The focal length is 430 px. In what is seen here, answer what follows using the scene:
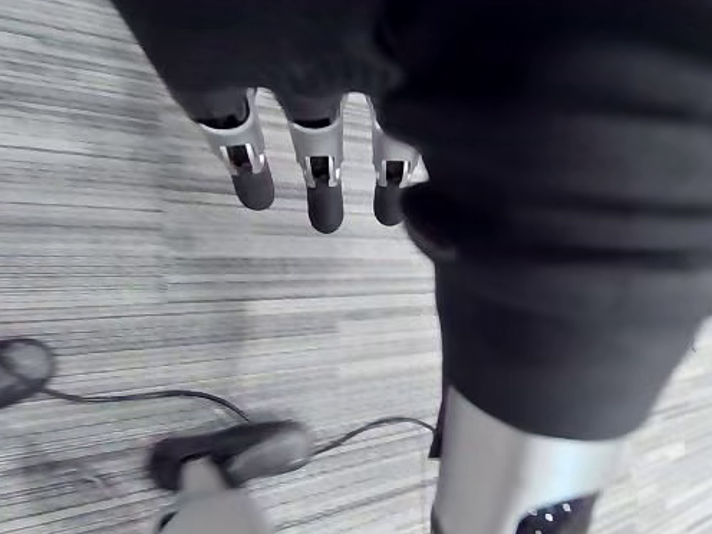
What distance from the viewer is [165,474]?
52.9 cm

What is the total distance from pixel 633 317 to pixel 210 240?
56.4cm

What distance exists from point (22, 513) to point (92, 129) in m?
0.434

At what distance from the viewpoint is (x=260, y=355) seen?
59.7cm

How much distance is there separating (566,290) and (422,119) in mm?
35

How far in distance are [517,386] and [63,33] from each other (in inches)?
25.68

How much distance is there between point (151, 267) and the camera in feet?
1.812

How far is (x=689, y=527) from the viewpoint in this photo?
42.09 inches

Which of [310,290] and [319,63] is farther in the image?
[310,290]

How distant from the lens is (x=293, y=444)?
578mm

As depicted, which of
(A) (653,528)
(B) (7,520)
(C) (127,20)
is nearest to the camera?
(C) (127,20)

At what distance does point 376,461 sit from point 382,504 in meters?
0.067

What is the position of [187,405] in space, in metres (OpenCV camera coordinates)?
(-0.210, 0.175, 0.560)

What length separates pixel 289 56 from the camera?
84mm

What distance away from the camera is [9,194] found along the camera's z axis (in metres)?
0.505

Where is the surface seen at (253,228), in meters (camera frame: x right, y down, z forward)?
(-0.138, -0.049, 0.603)

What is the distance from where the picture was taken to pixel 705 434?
1132mm

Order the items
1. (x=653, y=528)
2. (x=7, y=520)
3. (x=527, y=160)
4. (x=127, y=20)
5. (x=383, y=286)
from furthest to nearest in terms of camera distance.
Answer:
(x=653, y=528)
(x=383, y=286)
(x=7, y=520)
(x=127, y=20)
(x=527, y=160)

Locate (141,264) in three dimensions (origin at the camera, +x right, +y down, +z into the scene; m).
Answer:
(-0.259, -0.001, 0.548)

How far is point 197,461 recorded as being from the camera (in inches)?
20.78

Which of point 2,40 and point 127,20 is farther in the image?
point 2,40

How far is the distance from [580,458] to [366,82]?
8.1 cm

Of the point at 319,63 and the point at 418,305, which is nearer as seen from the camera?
the point at 319,63
